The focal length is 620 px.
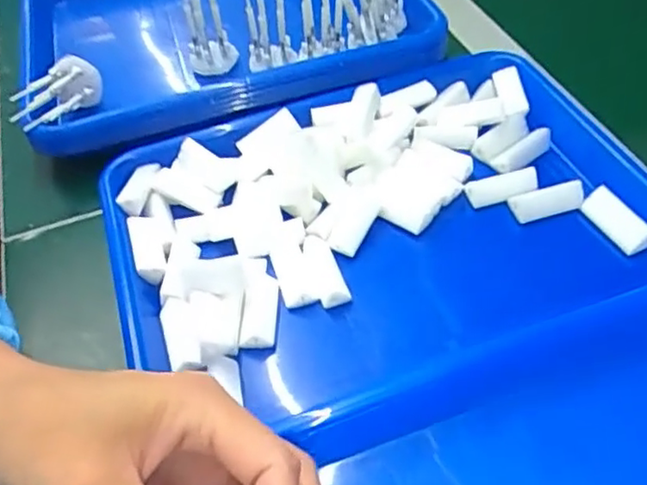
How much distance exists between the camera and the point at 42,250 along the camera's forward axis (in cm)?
44.3

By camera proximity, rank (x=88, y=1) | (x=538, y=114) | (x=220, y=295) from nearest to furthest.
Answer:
(x=220, y=295) → (x=538, y=114) → (x=88, y=1)

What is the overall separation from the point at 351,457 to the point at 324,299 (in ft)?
0.311

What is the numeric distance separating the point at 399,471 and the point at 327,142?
221 millimetres

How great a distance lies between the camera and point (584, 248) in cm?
38.1

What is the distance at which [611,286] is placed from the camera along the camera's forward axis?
1.119 ft

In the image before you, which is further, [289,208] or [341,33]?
[341,33]

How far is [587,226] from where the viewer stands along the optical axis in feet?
1.291

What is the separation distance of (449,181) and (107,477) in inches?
11.02

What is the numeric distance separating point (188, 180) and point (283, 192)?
73 mm

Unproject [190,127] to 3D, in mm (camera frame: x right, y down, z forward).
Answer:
(-97, -85, 457)

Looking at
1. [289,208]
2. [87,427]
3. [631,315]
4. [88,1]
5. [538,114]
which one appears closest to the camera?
[87,427]

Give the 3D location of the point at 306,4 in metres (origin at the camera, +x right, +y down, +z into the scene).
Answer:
(-0.013, -0.177, 0.465)

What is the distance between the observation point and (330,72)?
1.529 feet

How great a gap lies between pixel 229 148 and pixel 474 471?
0.269m

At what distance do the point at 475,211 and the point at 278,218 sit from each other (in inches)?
5.16

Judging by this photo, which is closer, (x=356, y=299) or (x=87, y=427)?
(x=87, y=427)

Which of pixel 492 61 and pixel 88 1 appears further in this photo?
pixel 88 1

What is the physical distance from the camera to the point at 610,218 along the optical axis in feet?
1.274

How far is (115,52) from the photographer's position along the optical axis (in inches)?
24.99

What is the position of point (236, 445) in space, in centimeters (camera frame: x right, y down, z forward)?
(-3.0, 6.9, 21.1)

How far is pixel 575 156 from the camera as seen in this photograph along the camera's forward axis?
0.426 meters

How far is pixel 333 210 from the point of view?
0.410 m
